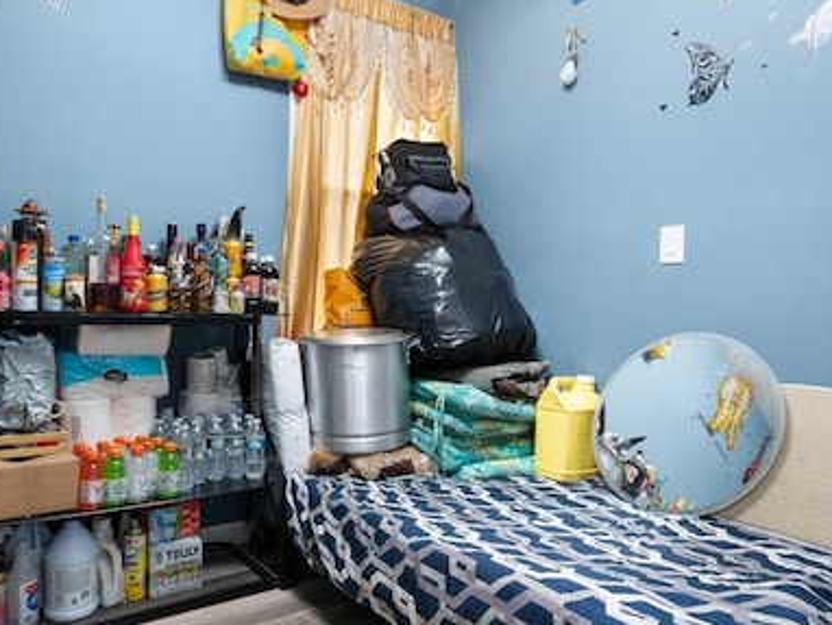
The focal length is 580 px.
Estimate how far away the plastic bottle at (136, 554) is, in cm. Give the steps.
Edge pixels: (135, 516), (134, 602)
True span ≈ 27.2 cm
Apparent span = √((135 − 134)² + (602 − 516)²) = 86 px
Depth = focal length × true span ÷ apparent span = 580 × 27.2 ÷ 86 = 183.4 cm
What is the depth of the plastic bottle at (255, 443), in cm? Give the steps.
Edge pixels: (255, 415), (255, 481)
True span ≈ 22.8 cm
Apparent span = 481 − 415 = 66 px
Depth = focal length × true span ÷ apparent span = 580 × 22.8 ÷ 66 = 200.4 cm
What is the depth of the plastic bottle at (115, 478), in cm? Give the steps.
Edge pixels: (113, 441), (116, 506)
True span ≈ 19.9 cm
Apparent span = √((116 − 113)² + (506 − 441)²) = 65 px
Depth = focal length × true span ÷ apparent span = 580 × 19.9 ÷ 65 = 177.6 cm
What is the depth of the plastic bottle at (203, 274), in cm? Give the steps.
Edge pixels: (204, 247), (200, 313)
True span ≈ 22.6 cm
Apparent span = √((204 − 200)² + (313 − 247)²) = 66 px
Depth = focal length × true span ÷ apparent span = 580 × 22.6 ÷ 66 = 198.6 cm
